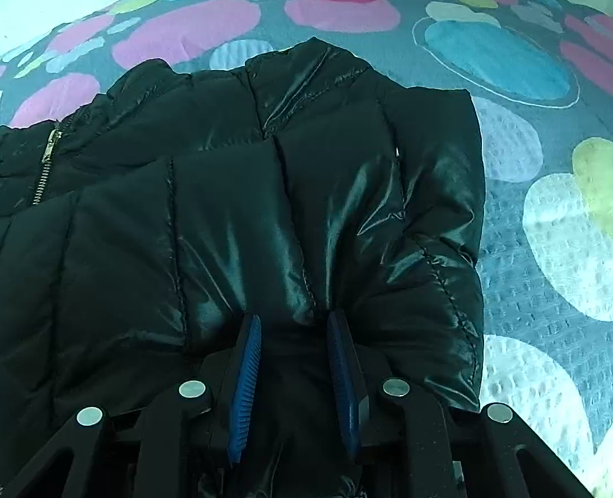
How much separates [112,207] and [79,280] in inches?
1.37

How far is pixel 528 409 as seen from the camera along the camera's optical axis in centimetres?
10.2

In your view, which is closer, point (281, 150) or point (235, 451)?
point (235, 451)

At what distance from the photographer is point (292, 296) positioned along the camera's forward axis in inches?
4.51

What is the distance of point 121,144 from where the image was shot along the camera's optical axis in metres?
0.156

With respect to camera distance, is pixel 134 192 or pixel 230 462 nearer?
pixel 230 462

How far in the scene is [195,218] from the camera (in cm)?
12.3

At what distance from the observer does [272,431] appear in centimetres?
9.5

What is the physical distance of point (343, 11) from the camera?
10.97 inches

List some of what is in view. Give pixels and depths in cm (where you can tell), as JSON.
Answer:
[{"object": "bedspread", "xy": [599, 212]}, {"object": "jacket", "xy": [156, 245], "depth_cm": 12.0}]

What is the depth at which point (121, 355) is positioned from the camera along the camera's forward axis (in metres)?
0.102

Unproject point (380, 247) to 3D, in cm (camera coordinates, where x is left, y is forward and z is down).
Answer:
(-2.5, 11.4, 0.0)

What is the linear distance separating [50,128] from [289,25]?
0.218m

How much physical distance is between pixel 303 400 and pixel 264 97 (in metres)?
0.140

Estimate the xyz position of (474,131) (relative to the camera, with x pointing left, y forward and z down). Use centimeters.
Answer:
(-7.1, 12.6, -4.9)

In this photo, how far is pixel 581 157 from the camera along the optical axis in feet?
0.550

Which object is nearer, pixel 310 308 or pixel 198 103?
pixel 310 308

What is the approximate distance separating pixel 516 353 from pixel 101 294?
16.1 centimetres
